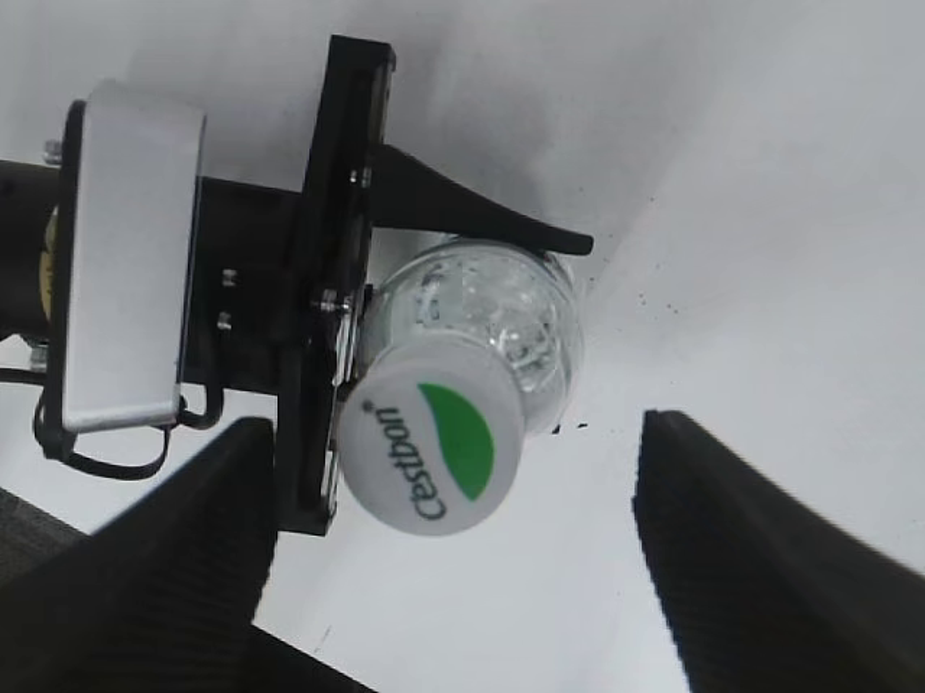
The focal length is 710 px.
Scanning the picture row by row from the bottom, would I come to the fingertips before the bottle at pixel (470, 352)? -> Yes.
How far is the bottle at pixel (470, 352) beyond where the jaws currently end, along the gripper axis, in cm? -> 1.3 cm in the pointing direction.
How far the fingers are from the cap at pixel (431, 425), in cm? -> Roughly 0.9 cm.
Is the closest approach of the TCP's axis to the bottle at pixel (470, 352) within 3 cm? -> yes
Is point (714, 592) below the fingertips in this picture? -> Yes.
